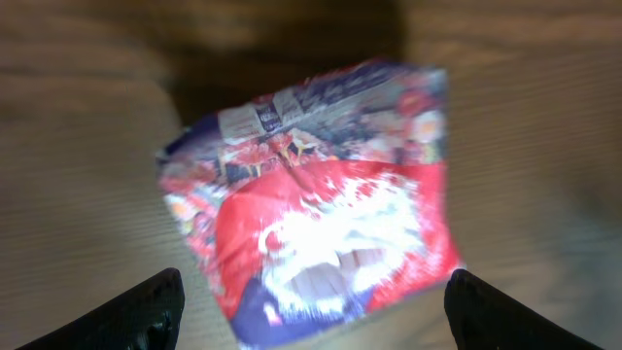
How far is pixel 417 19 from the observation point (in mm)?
171

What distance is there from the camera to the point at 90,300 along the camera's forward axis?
0.194m

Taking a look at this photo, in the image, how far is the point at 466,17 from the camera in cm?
17.5

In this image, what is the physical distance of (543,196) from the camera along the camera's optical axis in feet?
0.774

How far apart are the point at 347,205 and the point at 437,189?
4.3 centimetres

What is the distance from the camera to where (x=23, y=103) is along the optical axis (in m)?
0.148

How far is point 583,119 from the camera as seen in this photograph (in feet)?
0.712

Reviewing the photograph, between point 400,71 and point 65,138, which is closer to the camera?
point 400,71

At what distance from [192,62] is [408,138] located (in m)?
0.111

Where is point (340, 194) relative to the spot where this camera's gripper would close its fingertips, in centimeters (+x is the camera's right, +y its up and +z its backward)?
(1.2, 2.6, -3.3)

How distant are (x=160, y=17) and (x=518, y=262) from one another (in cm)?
30.2

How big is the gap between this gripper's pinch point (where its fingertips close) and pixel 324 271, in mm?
43

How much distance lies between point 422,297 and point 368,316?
0.045 m

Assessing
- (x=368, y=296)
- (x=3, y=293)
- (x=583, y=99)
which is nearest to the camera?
(x=368, y=296)

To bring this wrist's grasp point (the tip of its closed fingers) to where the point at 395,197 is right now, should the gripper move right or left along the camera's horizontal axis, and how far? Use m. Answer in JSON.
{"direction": "right", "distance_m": 0.035}

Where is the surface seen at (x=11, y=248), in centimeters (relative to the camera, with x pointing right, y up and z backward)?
(-16.7, -4.0, -17.2)

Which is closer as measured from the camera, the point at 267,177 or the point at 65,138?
the point at 267,177

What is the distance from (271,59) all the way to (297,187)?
3.01 inches

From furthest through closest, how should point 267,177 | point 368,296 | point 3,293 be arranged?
1. point 3,293
2. point 368,296
3. point 267,177

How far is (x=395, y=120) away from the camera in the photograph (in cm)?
12.5

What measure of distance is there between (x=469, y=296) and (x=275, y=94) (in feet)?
0.319

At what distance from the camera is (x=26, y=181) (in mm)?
161

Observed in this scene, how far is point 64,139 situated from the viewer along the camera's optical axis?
158 mm

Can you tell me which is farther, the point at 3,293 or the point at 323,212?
the point at 3,293

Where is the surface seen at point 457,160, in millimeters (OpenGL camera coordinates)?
(95, 10, -208)

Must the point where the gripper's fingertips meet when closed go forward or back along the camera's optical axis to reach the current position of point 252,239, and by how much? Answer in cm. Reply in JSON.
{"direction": "forward", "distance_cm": 3.4}

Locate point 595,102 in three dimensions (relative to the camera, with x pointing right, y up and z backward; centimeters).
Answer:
(19.3, 5.0, -21.4)
